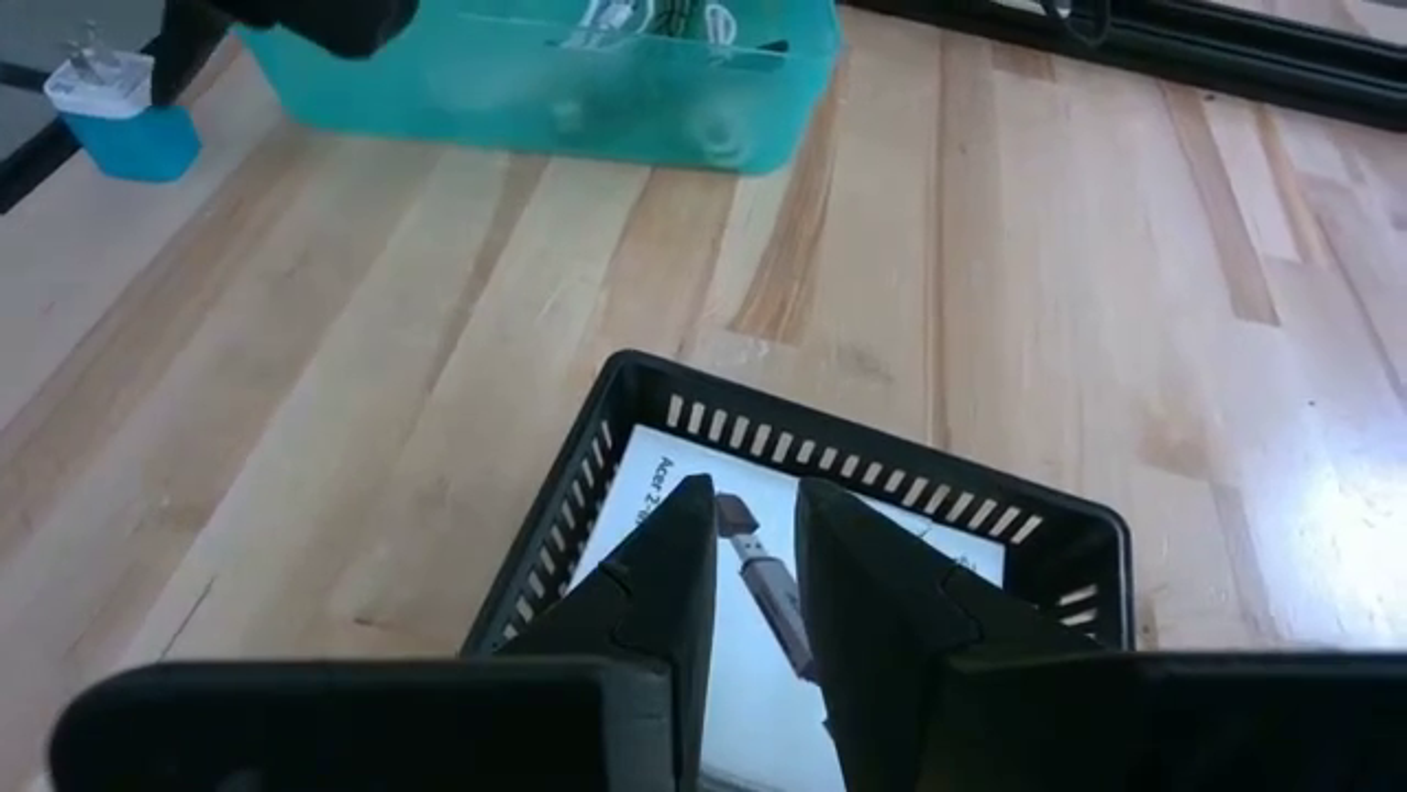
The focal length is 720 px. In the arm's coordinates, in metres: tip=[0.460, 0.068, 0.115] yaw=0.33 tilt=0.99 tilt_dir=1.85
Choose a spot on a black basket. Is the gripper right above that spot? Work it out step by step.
Black basket: pixel (1062, 535)
Going straight down, the gripper lands at: (702, 703)
Gap right in the picture ≈ 0.102 m
Gap up in the picture ≈ 0.038 m
Picture right, in the arm's axes = (cos(yaw), sin(yaw)) = (cos(0.33), sin(0.33)) = (0.946, 0.324)
Picture up, in the arm's axes = (-sin(yaw), cos(yaw)) = (-0.324, 0.946)
Move = gap right * picture right + gap up * picture up = 0.102 * (0.946, 0.324) + 0.038 * (-0.324, 0.946) = (0.084, 0.069) m
Goal = tip + move = (0.460, 0.068) + (0.084, 0.069) = (0.544, 0.137) m
Distance to move = sqrt(0.084^2 + 0.069^2) = 0.109 m
Lined up (within 0.02 m)? 0.109 >= 0.02, so no
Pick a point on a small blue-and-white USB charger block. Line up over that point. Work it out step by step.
Small blue-and-white USB charger block: pixel (139, 139)
Going straight down, the gripper lands at: (702, 703)
Gap right in the picture ≈ -0.228 m
Gap up in the picture ≈ 0.199 m
Picture right, in the arm's axes = (cos(yaw), sin(yaw)) = (cos(0.33), sin(0.33)) = (0.946, 0.324)
Picture up, in the arm's axes = (-sin(yaw), cos(yaw)) = (-0.324, 0.946)
Move = gap right * picture right + gap up * picture up = -0.228 * (0.946, 0.324) + 0.199 * (-0.324, 0.946) = (-0.280, 0.114) m
Goal = tip + move = (0.460, 0.068) + (-0.280, 0.114) = (0.180, 0.182) m
Distance to move = sqrt((-0.280)^2 + 0.114^2) = 0.302 m
Lined up already (within 0.02 m)? 0.302 >= 0.02, so no
